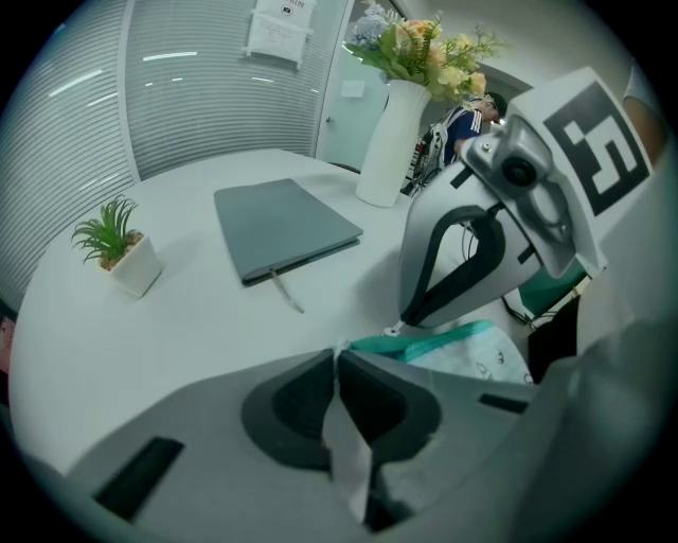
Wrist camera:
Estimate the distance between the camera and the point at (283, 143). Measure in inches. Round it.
33 inches

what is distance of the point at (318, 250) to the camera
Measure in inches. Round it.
6 inches

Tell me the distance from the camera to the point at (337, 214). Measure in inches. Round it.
9 inches

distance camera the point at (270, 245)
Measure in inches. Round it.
6 inches

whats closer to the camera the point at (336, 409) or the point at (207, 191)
The point at (336, 409)

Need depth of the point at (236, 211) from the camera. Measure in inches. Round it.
7 inches

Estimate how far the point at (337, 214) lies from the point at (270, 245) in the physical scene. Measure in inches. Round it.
4 inches

